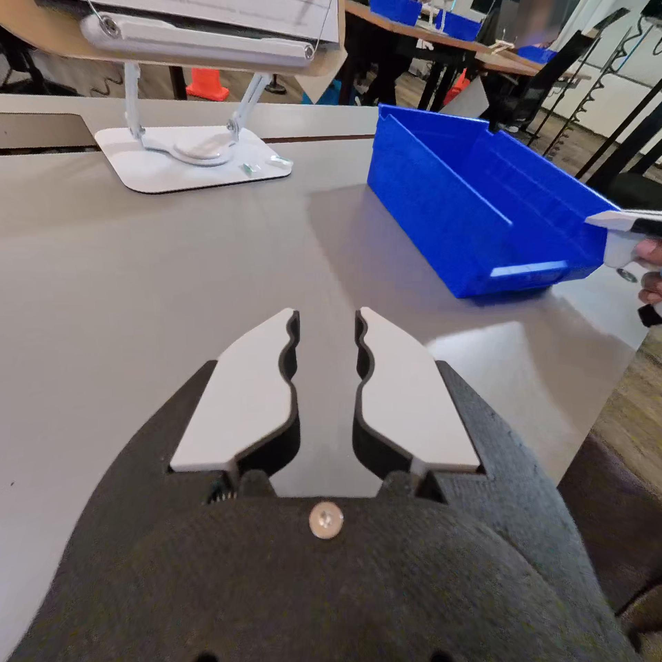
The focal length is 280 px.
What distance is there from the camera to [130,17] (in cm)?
21.4

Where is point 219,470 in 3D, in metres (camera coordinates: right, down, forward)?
(-0.025, 0.031, 0.062)

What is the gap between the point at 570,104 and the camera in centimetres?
427.2

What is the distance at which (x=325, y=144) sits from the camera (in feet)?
1.714

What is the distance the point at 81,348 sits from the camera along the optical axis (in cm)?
20.2

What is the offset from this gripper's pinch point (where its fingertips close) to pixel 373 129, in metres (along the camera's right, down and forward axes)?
(0.099, -0.450, 0.489)

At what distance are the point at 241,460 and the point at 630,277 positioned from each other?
660 millimetres

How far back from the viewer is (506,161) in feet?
1.422

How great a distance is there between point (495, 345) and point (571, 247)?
20.8cm

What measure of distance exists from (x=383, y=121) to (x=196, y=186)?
0.854ft

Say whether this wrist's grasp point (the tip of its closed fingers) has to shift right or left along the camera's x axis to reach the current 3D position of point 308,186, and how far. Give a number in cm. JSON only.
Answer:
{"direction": "left", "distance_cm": 3.2}

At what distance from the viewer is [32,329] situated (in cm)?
20.3

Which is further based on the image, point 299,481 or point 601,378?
point 601,378

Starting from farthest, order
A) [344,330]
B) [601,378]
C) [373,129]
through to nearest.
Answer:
[373,129] > [601,378] > [344,330]

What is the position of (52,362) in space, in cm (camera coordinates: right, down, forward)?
(-19.3, 2.2, 19.2)

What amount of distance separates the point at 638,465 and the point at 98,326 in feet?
5.660

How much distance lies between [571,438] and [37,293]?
18.22 inches

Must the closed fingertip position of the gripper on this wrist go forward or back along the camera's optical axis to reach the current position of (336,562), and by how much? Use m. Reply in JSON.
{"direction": "back", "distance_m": 0.100}

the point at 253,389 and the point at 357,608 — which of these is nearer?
the point at 357,608

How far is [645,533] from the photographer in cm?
26.0

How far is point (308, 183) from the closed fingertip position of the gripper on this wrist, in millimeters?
351

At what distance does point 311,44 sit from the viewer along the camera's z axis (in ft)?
1.040

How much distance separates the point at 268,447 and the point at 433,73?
352.3 centimetres

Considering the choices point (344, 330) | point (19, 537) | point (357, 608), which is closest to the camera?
point (357, 608)

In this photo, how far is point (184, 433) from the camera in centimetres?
6.9

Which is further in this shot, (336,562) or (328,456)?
(328,456)

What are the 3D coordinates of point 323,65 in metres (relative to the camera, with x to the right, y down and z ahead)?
(-0.009, -0.326, 0.341)
